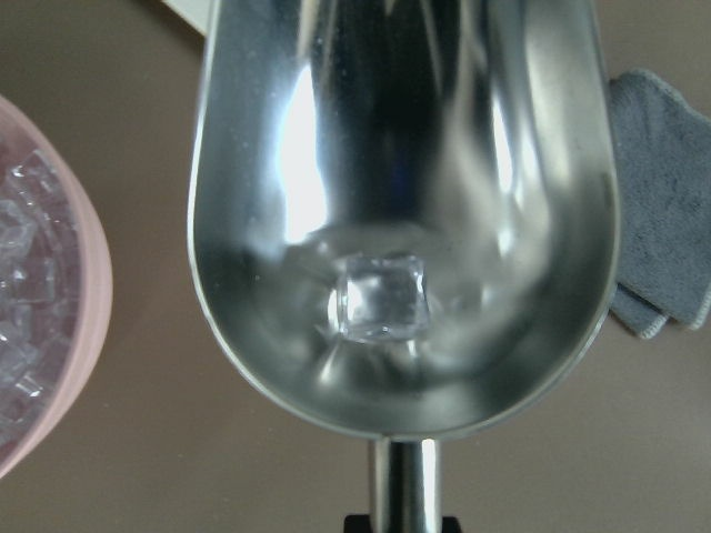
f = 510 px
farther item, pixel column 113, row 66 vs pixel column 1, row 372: pixel column 113, row 66
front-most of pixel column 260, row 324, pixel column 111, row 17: pixel column 260, row 324
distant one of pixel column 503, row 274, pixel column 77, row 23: pixel column 77, row 23
